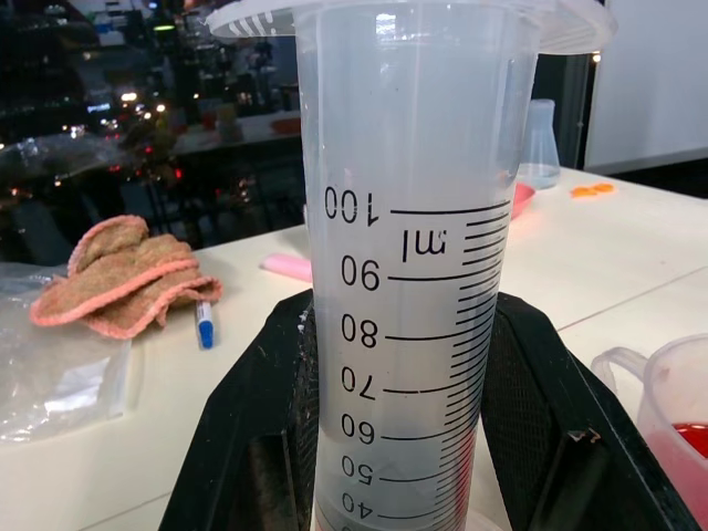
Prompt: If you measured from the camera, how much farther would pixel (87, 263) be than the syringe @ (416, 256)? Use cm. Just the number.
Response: 40.0

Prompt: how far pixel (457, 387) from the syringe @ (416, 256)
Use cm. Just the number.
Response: 2.7

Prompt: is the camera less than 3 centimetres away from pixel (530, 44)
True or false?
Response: False

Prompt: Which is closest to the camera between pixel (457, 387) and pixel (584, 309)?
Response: pixel (457, 387)

